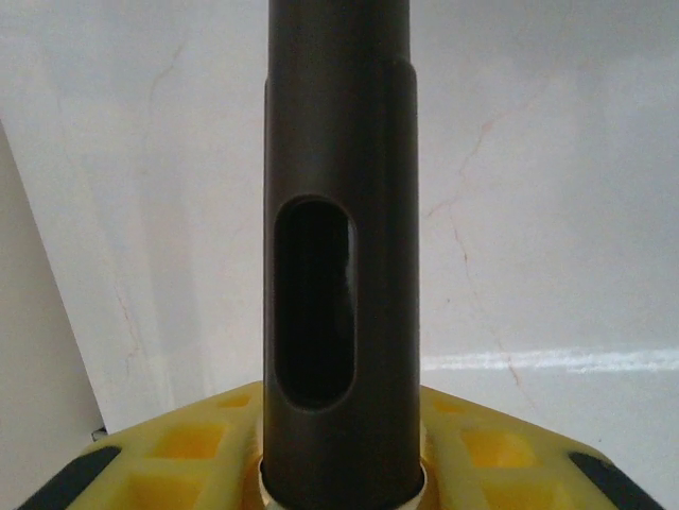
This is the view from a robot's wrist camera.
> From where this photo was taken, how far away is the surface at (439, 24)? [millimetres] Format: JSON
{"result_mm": 230}
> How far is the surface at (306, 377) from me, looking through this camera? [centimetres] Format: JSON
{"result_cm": 5.7}
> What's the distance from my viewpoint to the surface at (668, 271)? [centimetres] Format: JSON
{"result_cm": 19.4}
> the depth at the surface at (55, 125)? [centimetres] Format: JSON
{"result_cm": 53.6}
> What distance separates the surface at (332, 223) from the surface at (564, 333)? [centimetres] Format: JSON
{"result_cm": 21.8}
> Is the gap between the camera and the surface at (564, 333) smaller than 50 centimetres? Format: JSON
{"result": true}
